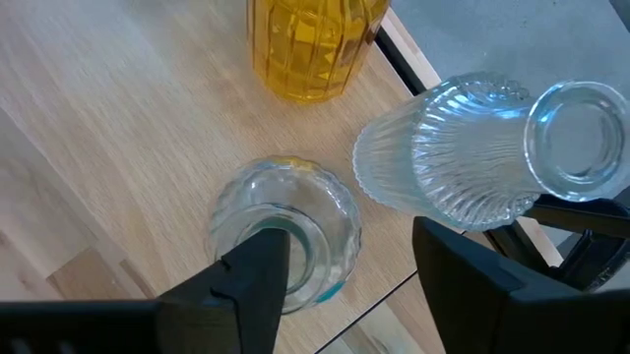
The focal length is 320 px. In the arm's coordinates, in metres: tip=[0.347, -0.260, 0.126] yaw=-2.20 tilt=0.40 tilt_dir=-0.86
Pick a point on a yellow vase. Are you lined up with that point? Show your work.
Yellow vase: at (311, 34)
Spot straight below the gripper: (325, 211)
Error right in the picture: about -0.015 m
Error up in the picture: about 0.071 m
Picture right, in the arm's axes = (cos(yaw), sin(yaw)) = (cos(-2.20), sin(-2.20)) = (-0.589, -0.808)
Picture up, in the arm's axes = (-sin(yaw), cos(yaw)) = (0.808, -0.589)
Move = error right * picture right + error up * picture up = -0.015 * (-0.589, -0.808) + 0.071 * (0.808, -0.589) = (0.066, -0.030) m
Goal = tip + move = (0.347, -0.260) + (0.066, -0.030) = (0.413, -0.290) m
Length of the move = sqrt(0.066^2 + (-0.030)^2) = 0.072 m
Lined up (within 0.02 m)? 0.072 >= 0.02, so no
